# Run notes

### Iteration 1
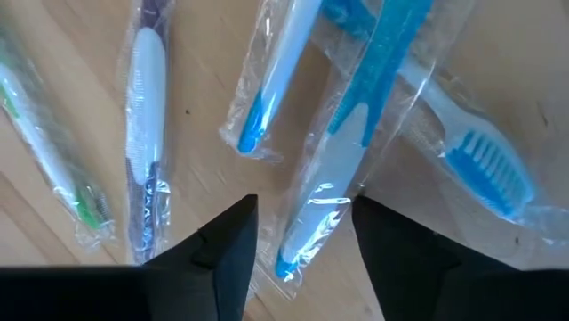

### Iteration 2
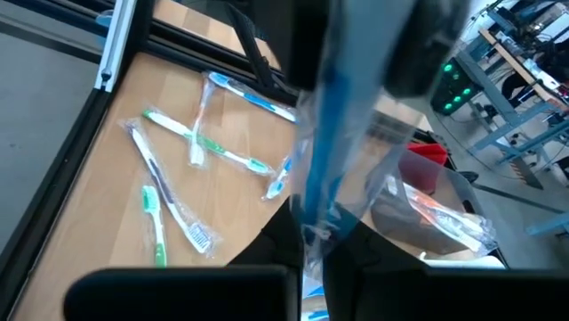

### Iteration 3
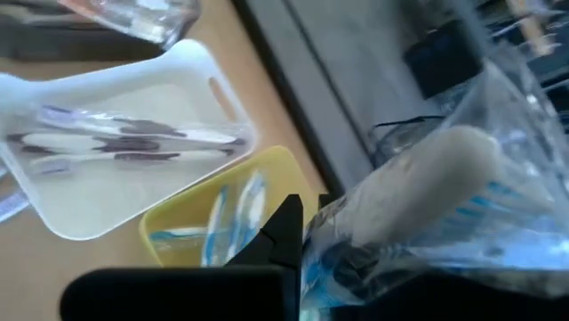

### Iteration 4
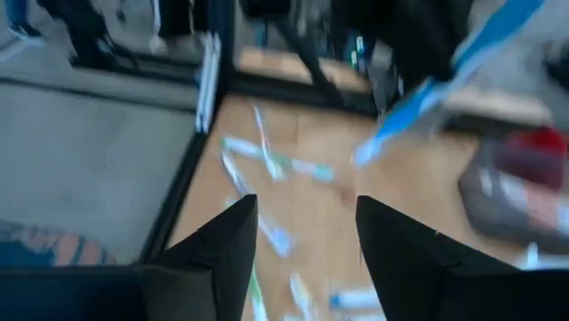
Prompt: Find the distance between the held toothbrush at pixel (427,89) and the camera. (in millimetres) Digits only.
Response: 159

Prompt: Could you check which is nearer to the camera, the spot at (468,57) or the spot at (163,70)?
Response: spot at (468,57)

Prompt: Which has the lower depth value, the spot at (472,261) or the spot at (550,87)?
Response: spot at (472,261)

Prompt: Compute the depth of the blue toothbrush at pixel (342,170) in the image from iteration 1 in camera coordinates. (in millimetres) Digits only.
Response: 94

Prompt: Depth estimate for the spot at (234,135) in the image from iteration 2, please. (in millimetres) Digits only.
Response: 443

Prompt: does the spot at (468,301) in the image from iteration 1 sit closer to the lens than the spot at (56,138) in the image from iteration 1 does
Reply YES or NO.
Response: YES

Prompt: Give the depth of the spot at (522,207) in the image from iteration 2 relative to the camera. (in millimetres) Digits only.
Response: 2887

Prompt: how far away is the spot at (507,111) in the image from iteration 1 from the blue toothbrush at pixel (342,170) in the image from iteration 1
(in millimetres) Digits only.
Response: 50

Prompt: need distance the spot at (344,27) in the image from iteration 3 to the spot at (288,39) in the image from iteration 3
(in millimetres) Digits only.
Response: 626

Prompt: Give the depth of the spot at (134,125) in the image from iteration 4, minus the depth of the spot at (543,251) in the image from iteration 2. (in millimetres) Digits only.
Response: -953

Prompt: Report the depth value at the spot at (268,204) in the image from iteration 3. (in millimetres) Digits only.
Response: 342

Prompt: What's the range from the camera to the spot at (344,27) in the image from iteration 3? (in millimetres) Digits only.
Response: 2193

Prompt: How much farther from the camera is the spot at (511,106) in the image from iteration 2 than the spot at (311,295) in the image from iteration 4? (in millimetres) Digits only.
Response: 2591

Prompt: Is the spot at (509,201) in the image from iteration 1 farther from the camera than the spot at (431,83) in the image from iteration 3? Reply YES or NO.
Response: NO

